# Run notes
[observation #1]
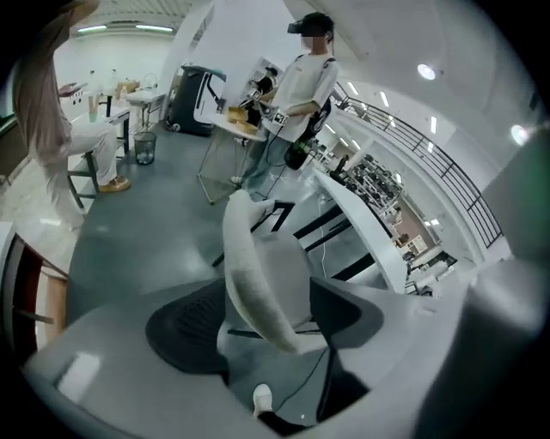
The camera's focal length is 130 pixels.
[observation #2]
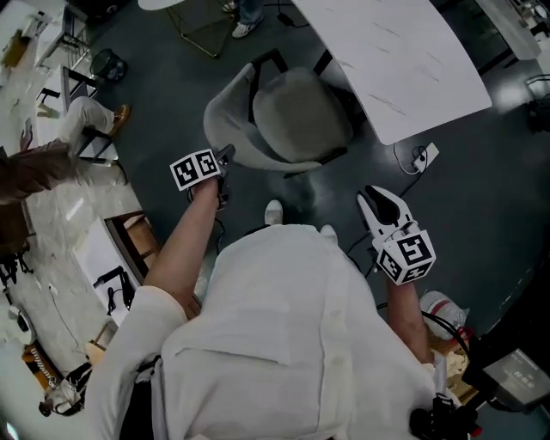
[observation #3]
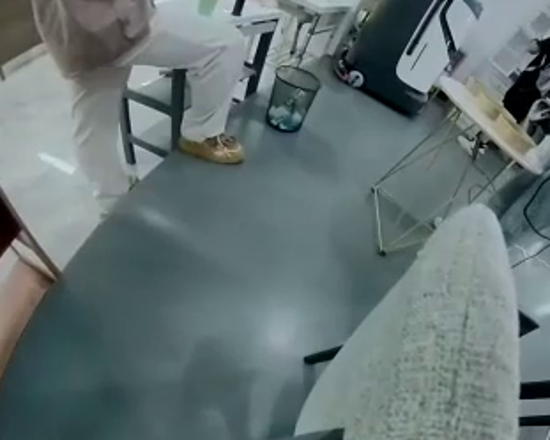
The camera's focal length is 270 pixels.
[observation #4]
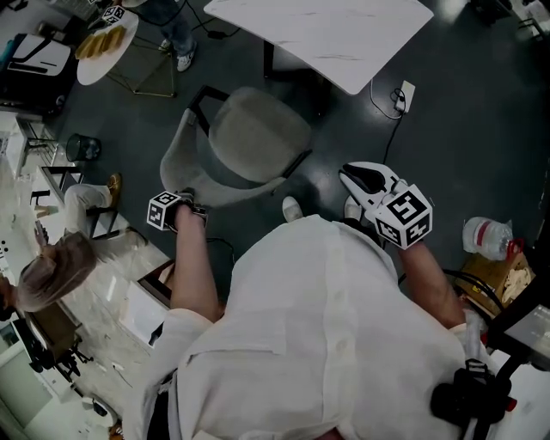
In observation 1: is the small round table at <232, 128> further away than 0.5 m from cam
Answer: yes
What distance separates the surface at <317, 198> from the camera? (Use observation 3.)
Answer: approximately 1.230 m
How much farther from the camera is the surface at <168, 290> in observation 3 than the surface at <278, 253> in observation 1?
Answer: 0.264 m
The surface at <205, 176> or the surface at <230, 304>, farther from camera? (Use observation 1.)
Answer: the surface at <205, 176>
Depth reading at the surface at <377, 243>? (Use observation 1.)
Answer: approximately 0.488 m
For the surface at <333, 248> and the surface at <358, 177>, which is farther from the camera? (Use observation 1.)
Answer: the surface at <358, 177>
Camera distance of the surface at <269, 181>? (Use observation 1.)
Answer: approximately 1.995 m
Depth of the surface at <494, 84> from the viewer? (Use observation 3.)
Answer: approximately 2.280 m
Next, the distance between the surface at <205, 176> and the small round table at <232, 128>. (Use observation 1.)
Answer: approximately 0.743 m
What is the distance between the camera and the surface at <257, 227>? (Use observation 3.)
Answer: approximately 1.061 m
